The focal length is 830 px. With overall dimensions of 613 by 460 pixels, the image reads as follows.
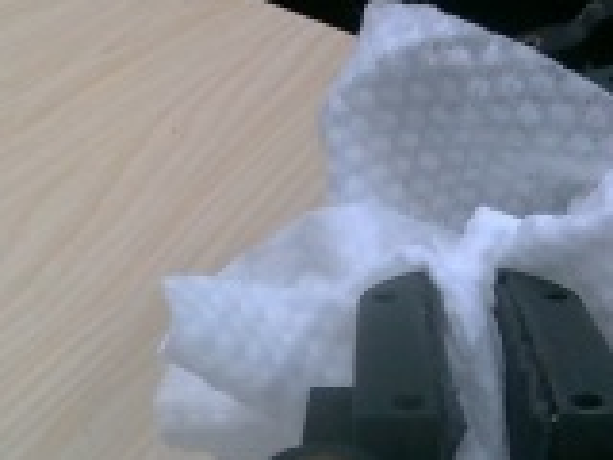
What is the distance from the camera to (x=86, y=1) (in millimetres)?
484

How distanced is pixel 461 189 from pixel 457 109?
11mm

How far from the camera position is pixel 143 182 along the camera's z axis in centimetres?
36.8

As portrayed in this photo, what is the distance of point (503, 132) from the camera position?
0.110 m

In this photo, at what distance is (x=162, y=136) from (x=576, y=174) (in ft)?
0.999

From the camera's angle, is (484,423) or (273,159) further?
(273,159)

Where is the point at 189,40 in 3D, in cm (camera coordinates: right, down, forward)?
(-6.1, -10.1, 46.5)

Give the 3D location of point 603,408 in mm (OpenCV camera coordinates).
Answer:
(26, 16, 71)

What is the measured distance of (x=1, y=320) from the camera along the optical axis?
30.1cm

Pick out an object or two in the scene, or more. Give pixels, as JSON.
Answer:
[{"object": "white wipe", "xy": [492, 197]}]

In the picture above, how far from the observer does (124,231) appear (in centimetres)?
34.2

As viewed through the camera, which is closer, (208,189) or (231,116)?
(208,189)

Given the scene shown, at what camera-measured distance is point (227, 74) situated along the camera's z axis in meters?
0.442

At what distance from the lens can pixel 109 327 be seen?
0.302 m

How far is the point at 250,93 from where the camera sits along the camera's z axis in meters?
0.432

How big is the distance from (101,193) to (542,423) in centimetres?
30.7

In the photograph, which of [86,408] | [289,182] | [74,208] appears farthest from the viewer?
[289,182]
